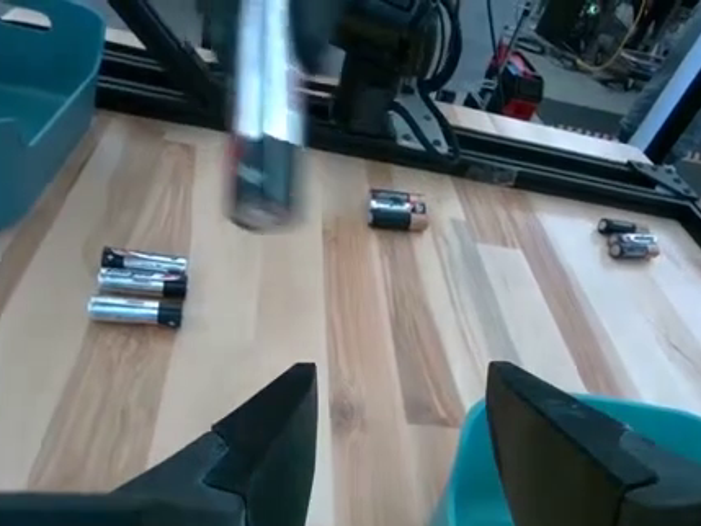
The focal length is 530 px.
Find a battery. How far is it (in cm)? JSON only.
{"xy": [110, 309], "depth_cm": 28.9}
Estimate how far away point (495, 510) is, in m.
0.259
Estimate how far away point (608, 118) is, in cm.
334.6
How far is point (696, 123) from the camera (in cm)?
220.0
